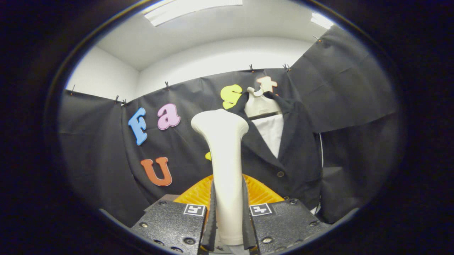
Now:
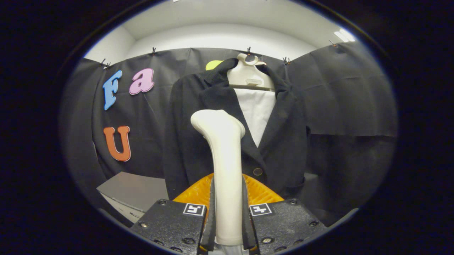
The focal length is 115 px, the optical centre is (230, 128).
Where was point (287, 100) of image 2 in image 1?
[292, 119]
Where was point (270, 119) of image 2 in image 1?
[282, 136]
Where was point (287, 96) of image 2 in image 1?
[291, 116]
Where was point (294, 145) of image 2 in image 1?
[304, 150]
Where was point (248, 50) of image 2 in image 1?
[251, 68]
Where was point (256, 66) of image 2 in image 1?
[263, 94]
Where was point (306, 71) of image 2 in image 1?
[306, 74]
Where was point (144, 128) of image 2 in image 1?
[181, 156]
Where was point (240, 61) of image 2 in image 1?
[250, 93]
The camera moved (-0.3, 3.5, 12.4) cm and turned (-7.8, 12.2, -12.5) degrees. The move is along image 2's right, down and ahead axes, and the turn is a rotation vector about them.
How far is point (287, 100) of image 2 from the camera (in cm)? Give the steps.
In image 1: (292, 119)
Lens distortion: too large to triangulate
Estimated depth ≈ 25.6 cm
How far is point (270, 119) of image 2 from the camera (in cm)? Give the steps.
In image 1: (282, 136)
Lens distortion: too large to triangulate
Estimated depth ≈ 25.0 cm
